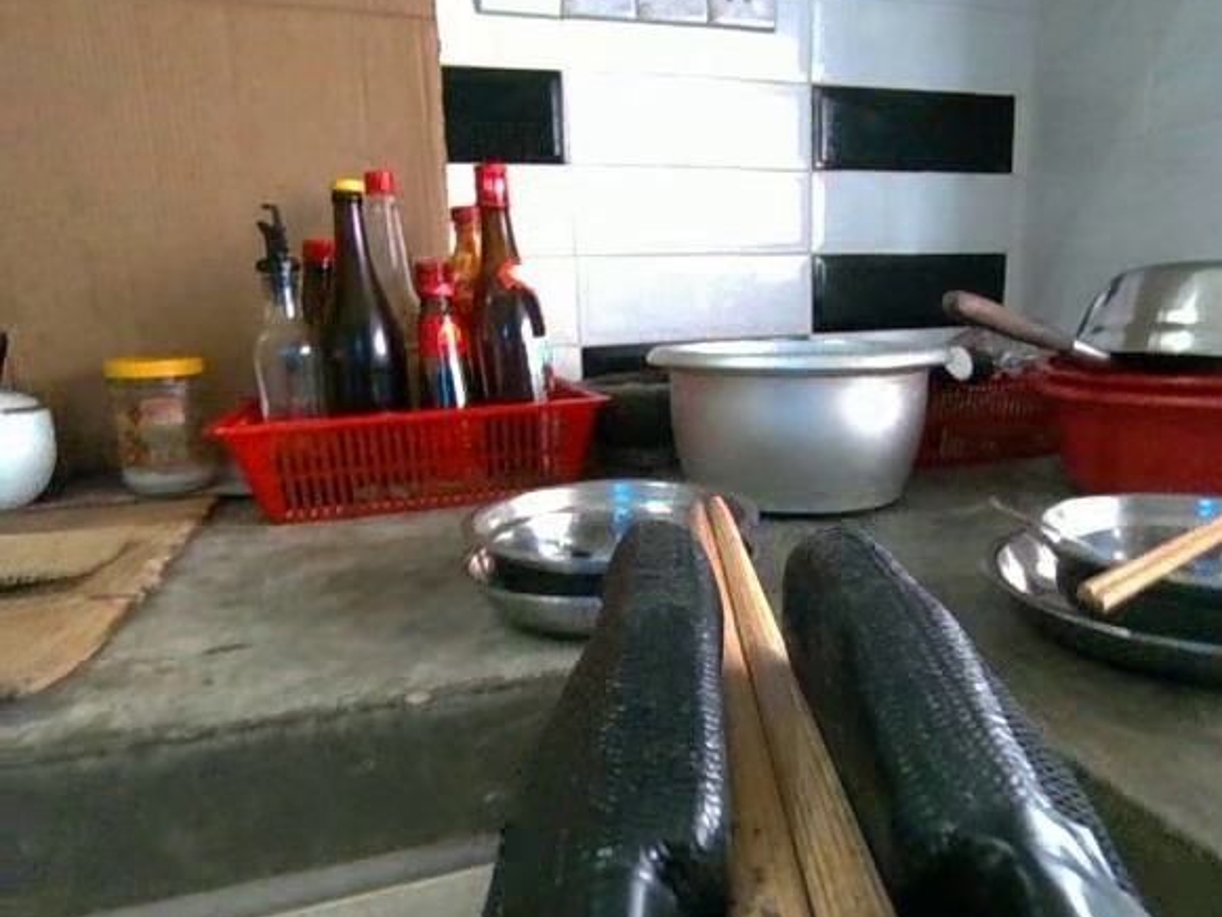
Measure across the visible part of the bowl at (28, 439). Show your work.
True span ≈ 9.1 cm
Edges: (28, 396), (28, 503)
Span in pixels = 503 - 396 = 107 px
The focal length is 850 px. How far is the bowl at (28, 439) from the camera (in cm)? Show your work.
Distance from the camera = focal length * true span / span in pixels = 850 * 9.1 / 107 = 72.3 cm
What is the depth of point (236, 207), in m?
0.809
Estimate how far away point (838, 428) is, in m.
0.618
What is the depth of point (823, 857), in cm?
6.5
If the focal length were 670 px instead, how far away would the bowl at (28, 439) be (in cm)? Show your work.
Distance from the camera = focal length * true span / span in pixels = 670 * 9.1 / 107 = 57.0 cm
